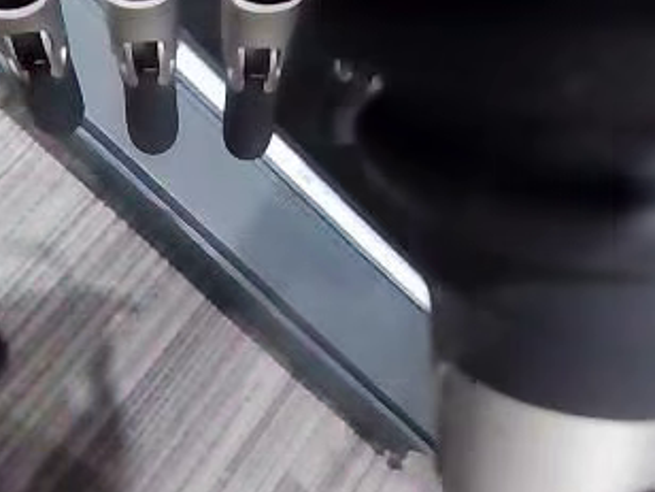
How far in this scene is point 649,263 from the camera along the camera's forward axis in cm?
6.8

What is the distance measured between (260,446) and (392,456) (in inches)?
5.59

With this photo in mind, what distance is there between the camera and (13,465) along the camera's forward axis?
508 millimetres

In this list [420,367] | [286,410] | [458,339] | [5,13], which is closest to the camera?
[458,339]

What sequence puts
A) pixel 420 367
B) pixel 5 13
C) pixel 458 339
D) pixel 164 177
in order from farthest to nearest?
pixel 420 367 > pixel 164 177 > pixel 5 13 > pixel 458 339

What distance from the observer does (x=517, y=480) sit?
88 mm

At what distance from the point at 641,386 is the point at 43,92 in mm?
136

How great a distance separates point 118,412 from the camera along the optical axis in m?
0.553

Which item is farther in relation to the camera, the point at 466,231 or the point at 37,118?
the point at 37,118

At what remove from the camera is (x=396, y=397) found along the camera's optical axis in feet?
1.700

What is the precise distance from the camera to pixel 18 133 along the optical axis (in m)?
0.560

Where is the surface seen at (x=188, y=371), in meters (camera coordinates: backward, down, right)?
(-0.587, 0.118, -0.131)

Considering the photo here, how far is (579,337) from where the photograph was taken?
2.97 inches

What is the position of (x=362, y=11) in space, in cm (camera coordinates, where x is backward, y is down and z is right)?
(-6.6, -2.3, 0.3)

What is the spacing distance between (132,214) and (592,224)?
22.09 inches

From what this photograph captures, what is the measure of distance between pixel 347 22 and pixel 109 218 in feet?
1.815

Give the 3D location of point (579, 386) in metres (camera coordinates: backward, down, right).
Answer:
(-0.079, 0.016, 0.028)

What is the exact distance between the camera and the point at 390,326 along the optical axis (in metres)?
0.530

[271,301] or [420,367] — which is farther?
[420,367]

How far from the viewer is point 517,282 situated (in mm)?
74

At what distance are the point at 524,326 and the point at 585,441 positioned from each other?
0.018m

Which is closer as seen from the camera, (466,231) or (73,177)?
(466,231)

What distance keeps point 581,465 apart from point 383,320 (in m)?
0.444
